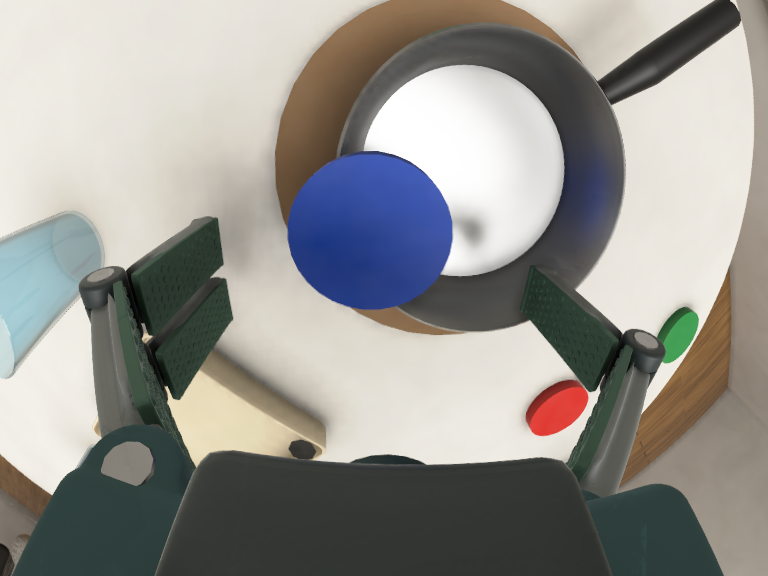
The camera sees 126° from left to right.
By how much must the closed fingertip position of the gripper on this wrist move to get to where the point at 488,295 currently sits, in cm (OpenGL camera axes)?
(6.7, -1.0, -3.4)

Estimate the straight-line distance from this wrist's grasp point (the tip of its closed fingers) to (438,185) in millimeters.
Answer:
67

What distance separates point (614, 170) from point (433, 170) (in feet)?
0.351

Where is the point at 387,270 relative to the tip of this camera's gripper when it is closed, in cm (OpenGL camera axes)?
(0.4, 0.2, 2.4)

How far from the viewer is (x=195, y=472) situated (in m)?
0.022

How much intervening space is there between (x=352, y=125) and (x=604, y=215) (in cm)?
15.1

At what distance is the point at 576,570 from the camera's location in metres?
0.015

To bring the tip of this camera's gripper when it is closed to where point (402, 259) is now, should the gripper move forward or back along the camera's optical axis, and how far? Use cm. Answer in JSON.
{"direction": "back", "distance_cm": 2.7}

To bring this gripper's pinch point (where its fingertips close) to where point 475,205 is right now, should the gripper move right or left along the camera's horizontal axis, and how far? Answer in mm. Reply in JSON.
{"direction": "right", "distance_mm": 58}

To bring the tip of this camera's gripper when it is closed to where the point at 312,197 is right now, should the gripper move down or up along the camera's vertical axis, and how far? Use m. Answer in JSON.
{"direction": "up", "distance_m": 0.031}

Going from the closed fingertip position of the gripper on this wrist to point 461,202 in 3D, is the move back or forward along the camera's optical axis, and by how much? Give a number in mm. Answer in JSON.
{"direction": "forward", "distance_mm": 26}

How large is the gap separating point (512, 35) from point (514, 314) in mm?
150

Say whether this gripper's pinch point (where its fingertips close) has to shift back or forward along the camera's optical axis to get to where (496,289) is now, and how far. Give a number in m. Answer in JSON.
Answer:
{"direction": "forward", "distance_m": 0.036}

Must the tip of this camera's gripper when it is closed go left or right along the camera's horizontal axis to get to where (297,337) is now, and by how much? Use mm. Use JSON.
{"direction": "left", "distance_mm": 60}

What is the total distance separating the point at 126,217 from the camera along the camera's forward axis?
0.618 feet

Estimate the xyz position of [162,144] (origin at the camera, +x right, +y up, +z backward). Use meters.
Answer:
(-0.136, 0.088, -0.173)

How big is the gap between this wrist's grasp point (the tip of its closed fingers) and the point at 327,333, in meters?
0.089

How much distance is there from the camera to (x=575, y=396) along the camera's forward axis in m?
0.302

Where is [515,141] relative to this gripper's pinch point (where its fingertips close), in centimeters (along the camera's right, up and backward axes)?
(8.1, 8.3, -1.2)

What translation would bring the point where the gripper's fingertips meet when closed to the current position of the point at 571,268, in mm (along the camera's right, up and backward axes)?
(116, 6, -16)
